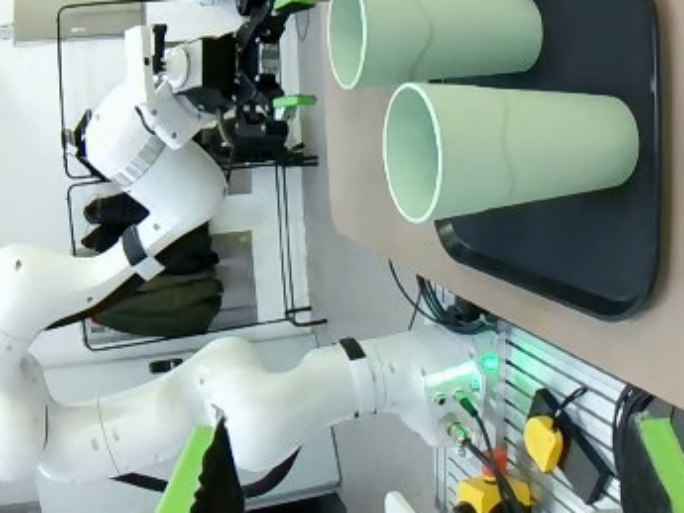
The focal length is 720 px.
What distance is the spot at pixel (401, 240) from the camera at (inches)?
About 35.1in.
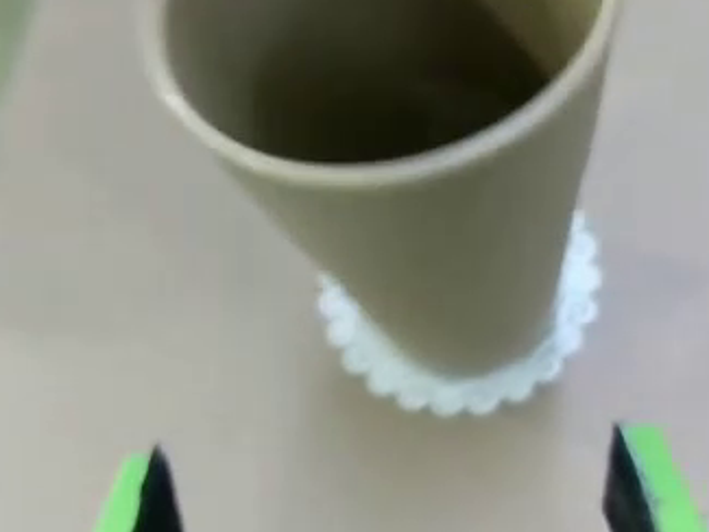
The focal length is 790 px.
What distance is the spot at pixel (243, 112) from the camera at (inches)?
About 6.7in.
